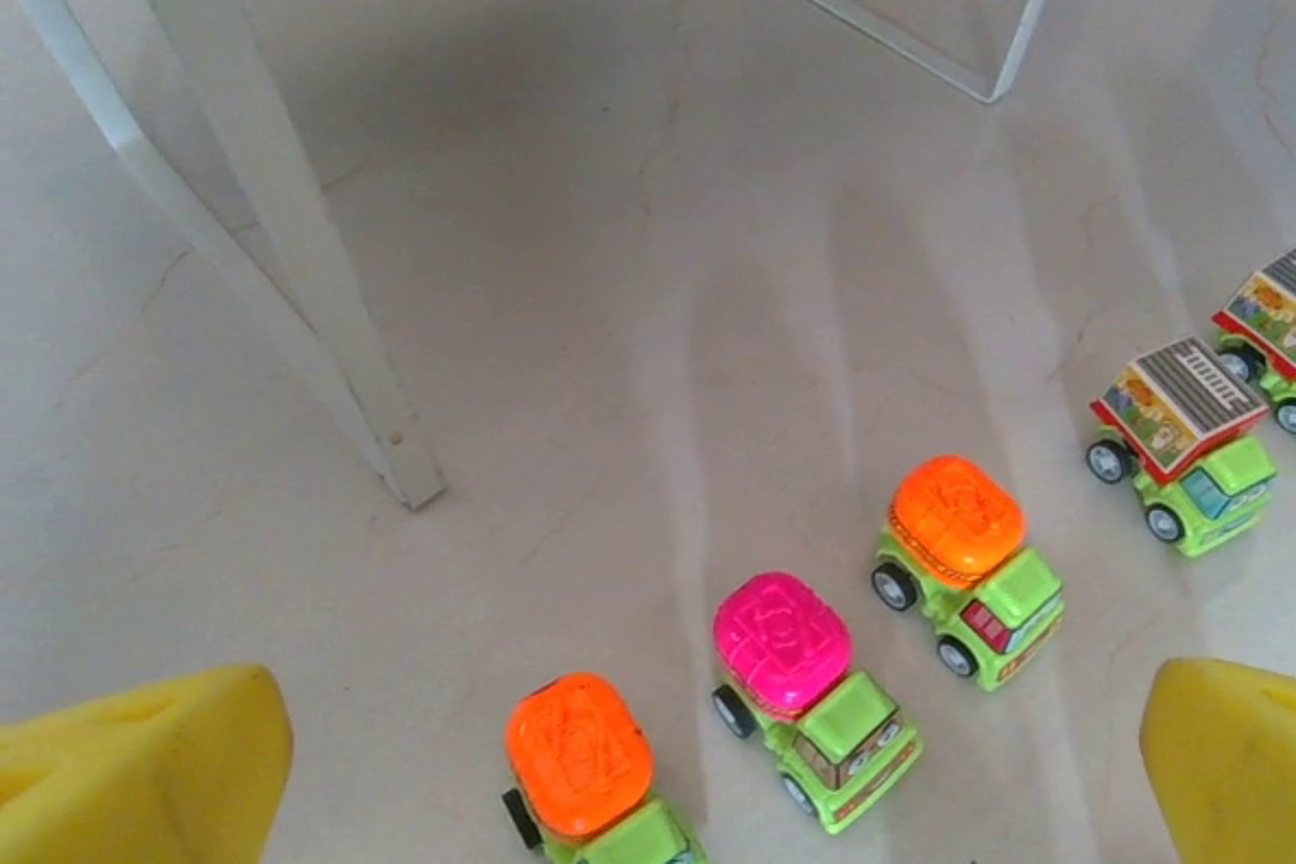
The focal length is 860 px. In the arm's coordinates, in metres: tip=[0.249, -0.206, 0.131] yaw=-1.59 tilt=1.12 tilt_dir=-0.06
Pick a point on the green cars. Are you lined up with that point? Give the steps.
Green cars: pixel (961, 564)
Where the gripper would land if lowered straight down: (681, 861)
Offset right in the image ≈ 0.064 m
Offset up in the image ≈ 0.061 m
Image right, in the arm's axes = (cos(yaw), sin(yaw)) = (cos(-1.59), sin(-1.59)) = (-0.019, -1.000)
Image up, in the arm's axes = (-sin(yaw), cos(yaw)) = (1.000, -0.019)
Move = offset right × image right + offset up × image up = 0.064 × (-0.019, -1.000) + 0.061 × (1.000, -0.019) = (0.060, -0.065) m
Target = tip + move = (0.249, -0.206) + (0.060, -0.065) = (0.309, -0.271) m
Length of the move = √(0.060² + (-0.065)²) = 0.088 m
Lined up (within 0.02 m)? 0.088 ≥ 0.02, so no
